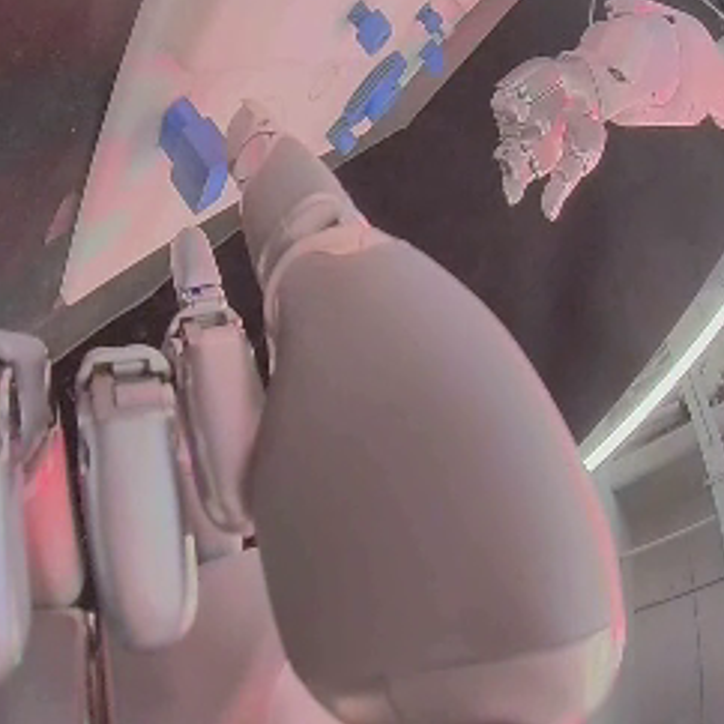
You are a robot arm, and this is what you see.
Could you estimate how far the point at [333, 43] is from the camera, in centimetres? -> about 13.9 cm
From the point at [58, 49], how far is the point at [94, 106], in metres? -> about 0.026 m
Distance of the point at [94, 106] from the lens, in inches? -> about 3.4 in
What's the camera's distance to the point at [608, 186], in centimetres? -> about 108.3 cm
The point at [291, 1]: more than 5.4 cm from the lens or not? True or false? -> true
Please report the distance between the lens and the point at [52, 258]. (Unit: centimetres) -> about 12.3 cm
